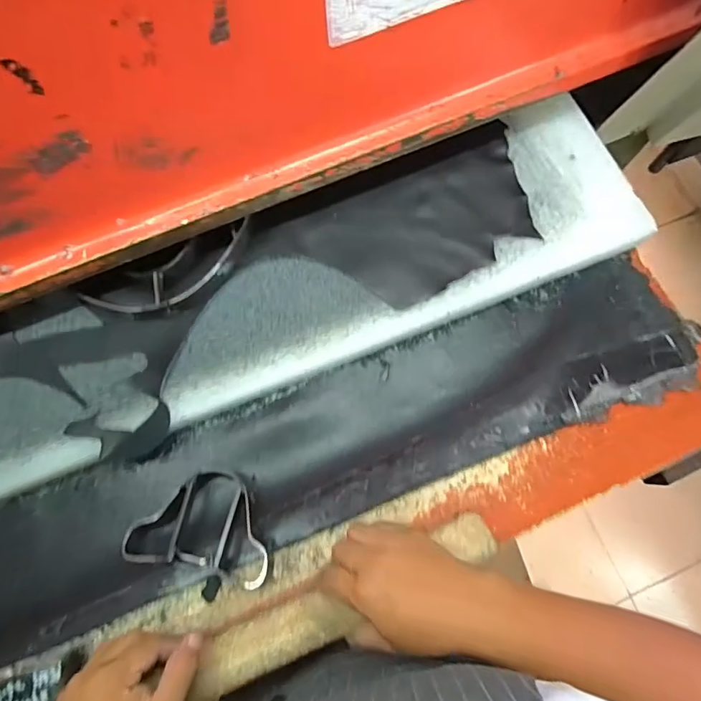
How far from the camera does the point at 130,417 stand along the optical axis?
0.439m

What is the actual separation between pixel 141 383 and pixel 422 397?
11.17 inches

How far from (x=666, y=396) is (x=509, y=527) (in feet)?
0.688

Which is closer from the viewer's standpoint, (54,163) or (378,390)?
(54,163)

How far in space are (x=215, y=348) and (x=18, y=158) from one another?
0.711ft

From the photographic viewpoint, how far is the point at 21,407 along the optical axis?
437 millimetres

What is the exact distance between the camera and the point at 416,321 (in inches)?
18.44

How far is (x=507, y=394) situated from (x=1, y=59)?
1.535 ft

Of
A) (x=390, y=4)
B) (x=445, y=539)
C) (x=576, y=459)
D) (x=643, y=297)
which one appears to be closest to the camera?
(x=390, y=4)

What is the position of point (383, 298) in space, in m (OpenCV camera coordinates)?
(0.034, -0.054, 0.472)

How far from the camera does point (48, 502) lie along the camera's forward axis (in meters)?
0.449

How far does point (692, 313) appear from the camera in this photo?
1.599 meters

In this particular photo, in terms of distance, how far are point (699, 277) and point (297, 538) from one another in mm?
1774

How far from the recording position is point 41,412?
17.22 inches

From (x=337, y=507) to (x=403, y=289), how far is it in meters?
0.226

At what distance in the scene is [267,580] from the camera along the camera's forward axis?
1.371 ft

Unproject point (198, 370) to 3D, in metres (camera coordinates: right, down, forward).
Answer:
(-0.150, 0.020, 0.452)

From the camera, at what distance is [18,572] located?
43.4 cm

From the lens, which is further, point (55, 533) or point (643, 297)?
point (643, 297)

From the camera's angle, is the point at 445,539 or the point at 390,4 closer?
the point at 390,4

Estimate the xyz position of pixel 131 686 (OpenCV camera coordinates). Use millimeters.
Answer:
(-156, 240, 325)

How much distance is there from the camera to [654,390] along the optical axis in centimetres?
46.2

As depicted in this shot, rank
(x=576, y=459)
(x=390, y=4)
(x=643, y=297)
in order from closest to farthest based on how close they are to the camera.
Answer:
(x=390, y=4)
(x=576, y=459)
(x=643, y=297)
